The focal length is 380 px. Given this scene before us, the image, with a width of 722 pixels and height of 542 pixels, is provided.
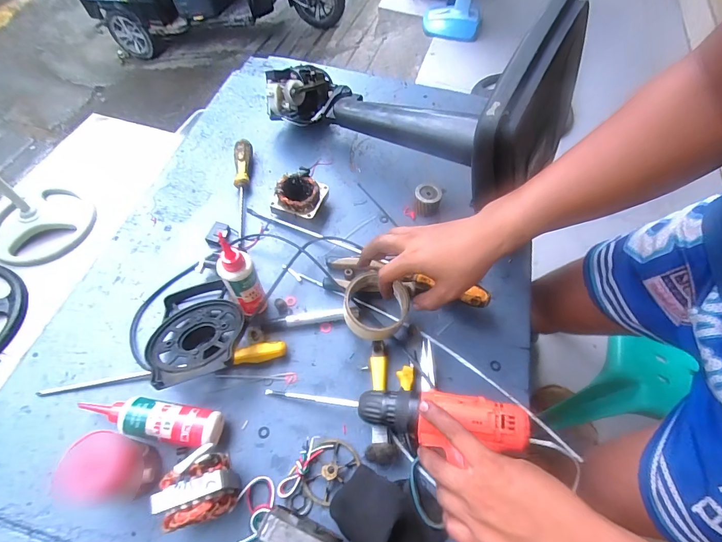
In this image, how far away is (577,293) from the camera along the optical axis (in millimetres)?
698

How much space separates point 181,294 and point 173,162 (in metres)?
0.288

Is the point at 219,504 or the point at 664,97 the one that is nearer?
the point at 664,97

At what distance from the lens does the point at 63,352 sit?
0.495m

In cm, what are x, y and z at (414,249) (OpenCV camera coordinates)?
(5.8, -2.4, 41.9)

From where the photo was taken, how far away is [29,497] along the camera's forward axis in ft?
1.359

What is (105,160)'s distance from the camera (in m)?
1.877

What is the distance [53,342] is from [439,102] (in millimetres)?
800

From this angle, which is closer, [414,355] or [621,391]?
[414,355]

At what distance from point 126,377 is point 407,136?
0.518 metres

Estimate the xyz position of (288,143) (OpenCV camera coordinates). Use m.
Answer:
(-0.142, -0.250, 0.748)

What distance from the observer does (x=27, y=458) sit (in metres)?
0.432

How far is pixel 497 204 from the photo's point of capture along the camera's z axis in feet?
1.316

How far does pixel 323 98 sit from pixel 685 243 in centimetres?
59.8

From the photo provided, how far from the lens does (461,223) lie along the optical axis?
1.380 feet

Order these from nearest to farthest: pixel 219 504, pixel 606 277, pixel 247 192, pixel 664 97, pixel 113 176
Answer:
pixel 664 97 → pixel 219 504 → pixel 606 277 → pixel 247 192 → pixel 113 176

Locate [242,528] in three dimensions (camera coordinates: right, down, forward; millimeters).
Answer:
(-127, 277, 407)

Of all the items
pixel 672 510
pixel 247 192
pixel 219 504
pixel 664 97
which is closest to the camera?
pixel 664 97

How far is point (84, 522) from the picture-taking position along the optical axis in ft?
1.326

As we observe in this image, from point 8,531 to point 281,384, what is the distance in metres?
0.310

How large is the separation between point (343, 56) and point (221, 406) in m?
2.449

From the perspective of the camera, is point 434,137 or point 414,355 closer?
point 414,355

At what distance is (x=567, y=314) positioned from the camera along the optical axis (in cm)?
70.2
